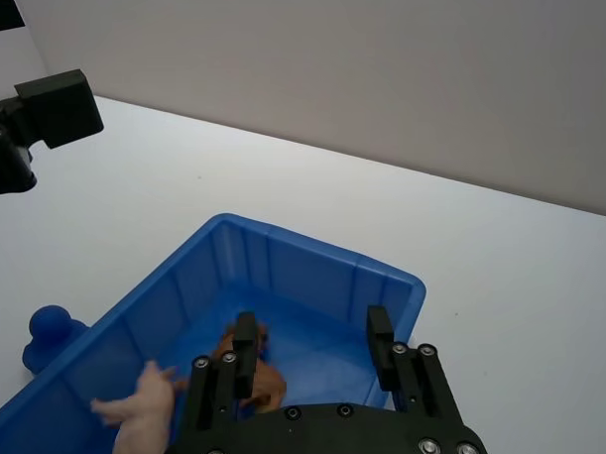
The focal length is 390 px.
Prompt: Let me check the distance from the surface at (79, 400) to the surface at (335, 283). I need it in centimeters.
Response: roughly 18.9 centimeters

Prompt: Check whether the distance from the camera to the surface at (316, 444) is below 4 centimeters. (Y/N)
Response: N

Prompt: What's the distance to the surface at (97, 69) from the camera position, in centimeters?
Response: roughly 68.5 centimeters

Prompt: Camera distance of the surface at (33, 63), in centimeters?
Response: roughly 71.4 centimeters

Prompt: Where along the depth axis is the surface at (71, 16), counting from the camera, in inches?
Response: roughly 25.1 inches

